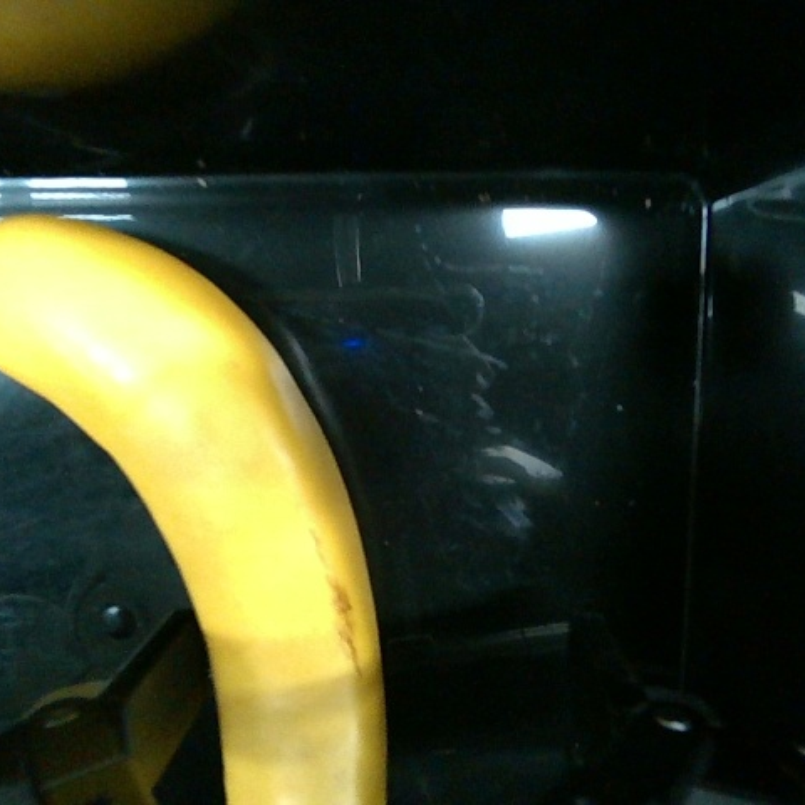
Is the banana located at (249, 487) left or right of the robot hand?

left

